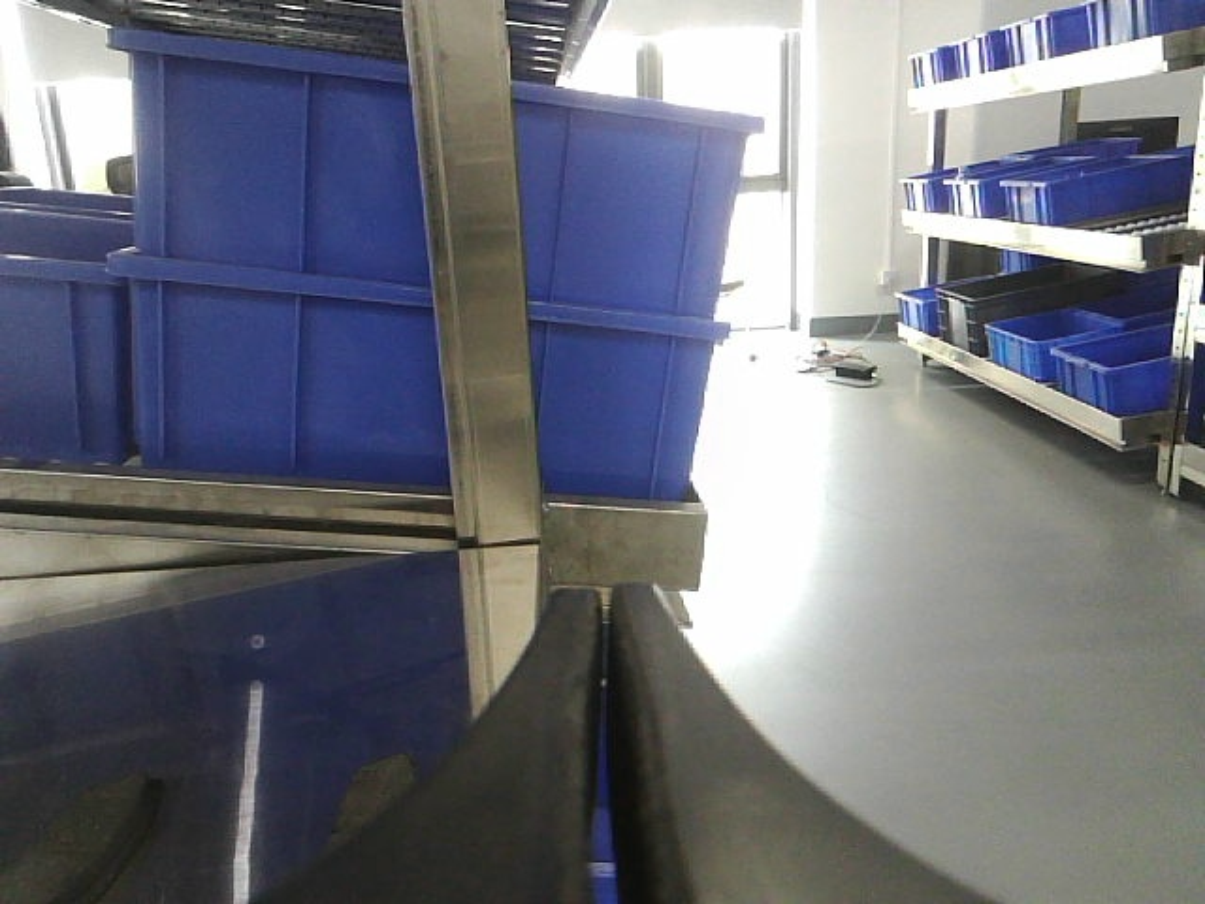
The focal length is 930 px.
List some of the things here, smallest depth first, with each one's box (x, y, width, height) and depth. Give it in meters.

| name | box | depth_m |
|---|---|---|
| metal storage rack | [0, 0, 706, 710] | 0.672 |
| large blue plastic bin | [111, 30, 650, 286] | 0.676 |
| large blue plastic bin | [109, 250, 618, 249] | 0.721 |
| large blue plastic bin | [0, 207, 132, 256] | 0.740 |
| blue plastic tray | [1051, 326, 124, 90] | 3.182 |

